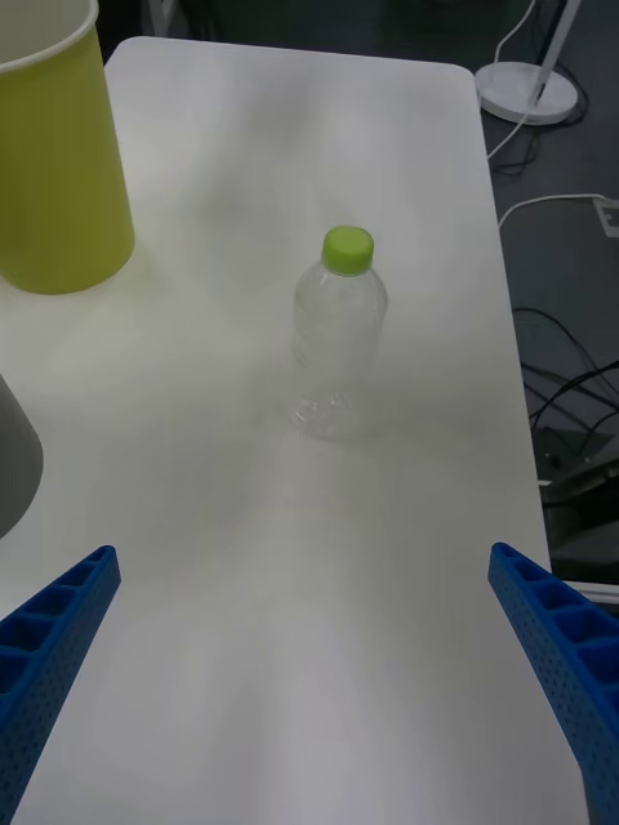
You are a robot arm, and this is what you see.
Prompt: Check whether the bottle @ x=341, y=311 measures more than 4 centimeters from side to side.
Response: yes

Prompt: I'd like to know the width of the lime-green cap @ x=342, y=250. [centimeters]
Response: 3.0 centimeters

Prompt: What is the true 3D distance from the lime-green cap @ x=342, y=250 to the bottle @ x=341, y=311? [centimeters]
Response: 4.1 centimeters

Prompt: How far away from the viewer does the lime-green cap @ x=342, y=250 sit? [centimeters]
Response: 30.0 centimeters

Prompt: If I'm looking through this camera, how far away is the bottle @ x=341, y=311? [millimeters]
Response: 328 millimeters

